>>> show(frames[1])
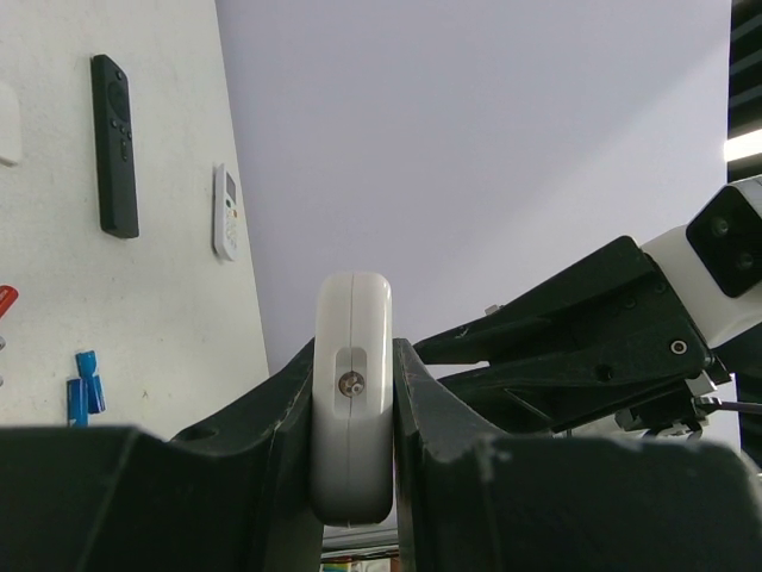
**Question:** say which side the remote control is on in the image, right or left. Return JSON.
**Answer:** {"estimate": "left"}

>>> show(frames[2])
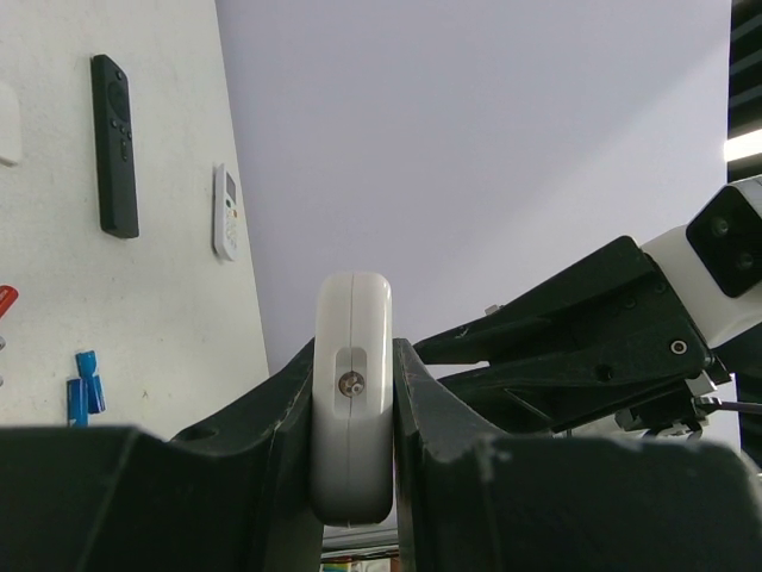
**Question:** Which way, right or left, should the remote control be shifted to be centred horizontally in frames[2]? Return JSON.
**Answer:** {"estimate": "right"}

